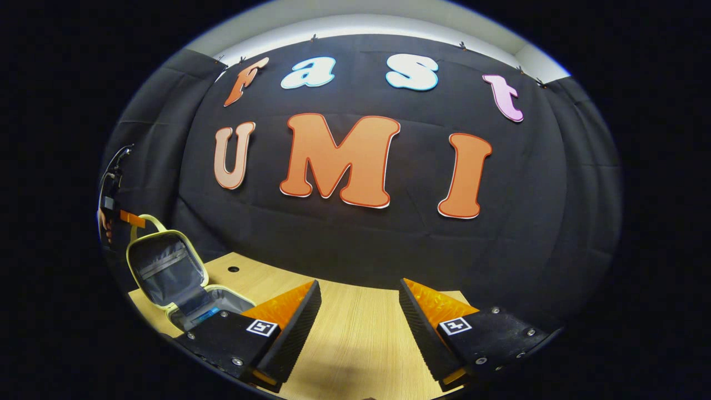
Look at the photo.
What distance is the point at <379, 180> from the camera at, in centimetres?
50.4 centimetres.
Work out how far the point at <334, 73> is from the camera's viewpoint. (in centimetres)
46.8 centimetres.
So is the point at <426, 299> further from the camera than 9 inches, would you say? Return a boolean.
False
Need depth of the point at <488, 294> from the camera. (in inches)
21.5 inches.
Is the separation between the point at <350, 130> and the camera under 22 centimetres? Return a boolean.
False
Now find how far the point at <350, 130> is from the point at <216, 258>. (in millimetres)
946 millimetres.
